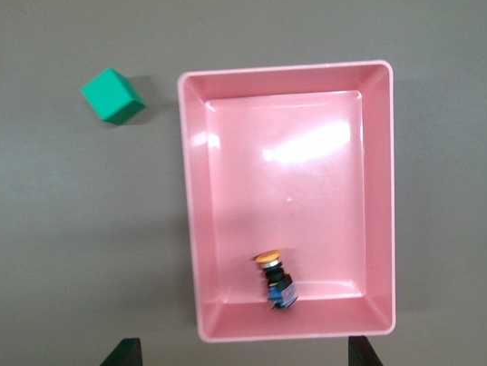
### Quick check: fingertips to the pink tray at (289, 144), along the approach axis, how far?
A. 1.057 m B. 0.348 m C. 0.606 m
B. 0.348 m

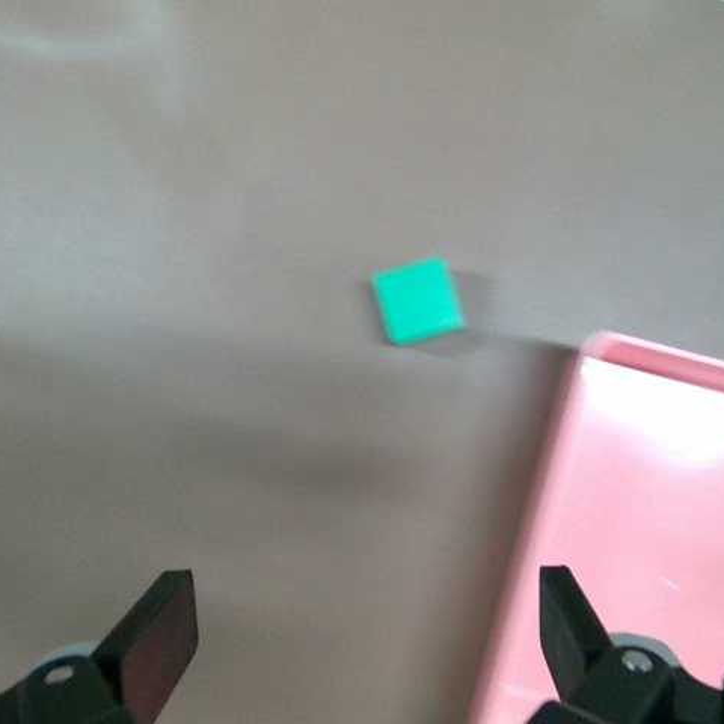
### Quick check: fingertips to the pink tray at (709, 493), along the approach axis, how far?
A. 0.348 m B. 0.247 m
B. 0.247 m

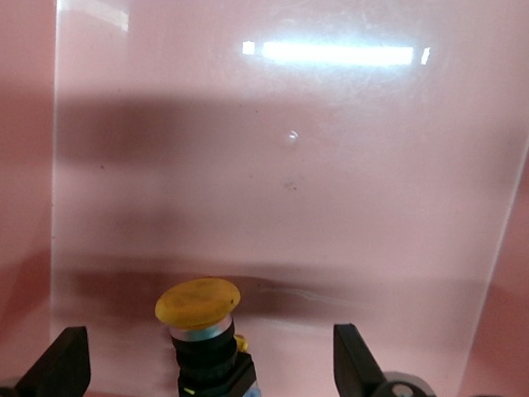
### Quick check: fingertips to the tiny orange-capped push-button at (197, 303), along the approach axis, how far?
0.019 m

